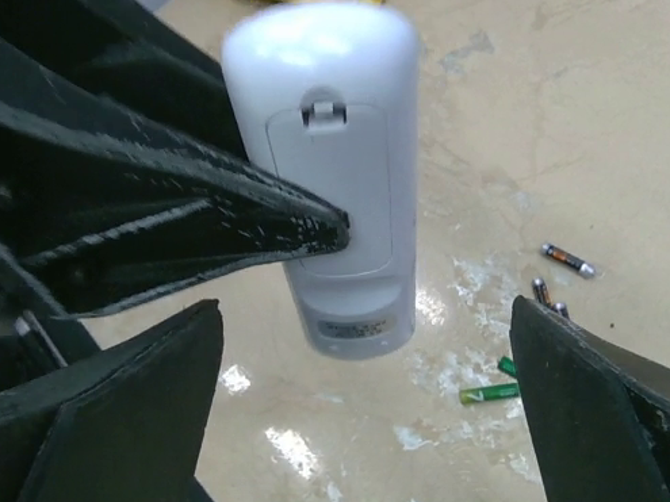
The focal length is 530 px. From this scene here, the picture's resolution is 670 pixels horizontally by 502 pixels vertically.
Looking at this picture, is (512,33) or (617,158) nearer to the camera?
(617,158)

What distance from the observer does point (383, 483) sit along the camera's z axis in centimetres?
38.8

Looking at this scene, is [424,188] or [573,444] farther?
[424,188]

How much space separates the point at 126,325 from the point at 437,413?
29.1cm

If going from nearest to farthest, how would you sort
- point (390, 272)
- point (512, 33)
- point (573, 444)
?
point (573, 444) → point (390, 272) → point (512, 33)

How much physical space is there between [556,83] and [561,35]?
0.055 m

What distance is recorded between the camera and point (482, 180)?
0.452 metres

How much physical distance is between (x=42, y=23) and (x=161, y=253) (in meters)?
0.064

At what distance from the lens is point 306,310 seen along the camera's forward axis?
0.185 m

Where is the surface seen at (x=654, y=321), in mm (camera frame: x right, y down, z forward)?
(234, 52, 375)

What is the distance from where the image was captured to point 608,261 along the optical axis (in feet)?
1.309

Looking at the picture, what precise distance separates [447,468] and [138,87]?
1.104ft

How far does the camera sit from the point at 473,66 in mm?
498

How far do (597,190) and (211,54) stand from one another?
0.425 metres

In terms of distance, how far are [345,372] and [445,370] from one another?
0.079 m

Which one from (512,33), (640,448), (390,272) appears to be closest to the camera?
(640,448)

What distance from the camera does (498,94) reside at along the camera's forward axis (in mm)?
479

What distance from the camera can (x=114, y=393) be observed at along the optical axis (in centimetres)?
8.9

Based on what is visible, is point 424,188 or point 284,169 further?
point 424,188

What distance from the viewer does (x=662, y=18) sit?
18.18 inches

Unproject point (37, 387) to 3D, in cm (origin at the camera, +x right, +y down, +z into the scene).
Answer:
(-4.8, 2.2, 8.8)

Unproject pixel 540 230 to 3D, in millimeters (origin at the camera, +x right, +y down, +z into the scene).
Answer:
(167, -16, 423)

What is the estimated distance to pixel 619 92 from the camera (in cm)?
44.7
